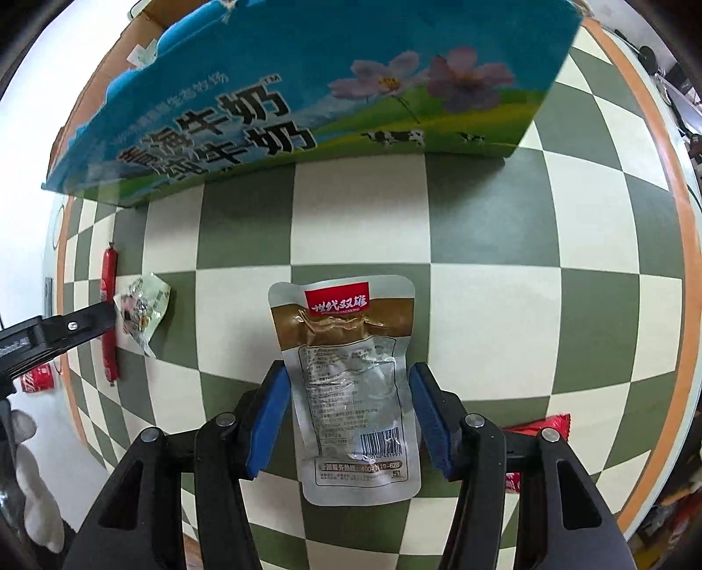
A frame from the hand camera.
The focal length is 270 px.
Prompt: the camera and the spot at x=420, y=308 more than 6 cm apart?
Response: Yes

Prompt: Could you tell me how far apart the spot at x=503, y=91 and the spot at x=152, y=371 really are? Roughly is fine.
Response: About 31 cm

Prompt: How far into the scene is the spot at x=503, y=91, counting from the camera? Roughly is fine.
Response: About 7 cm

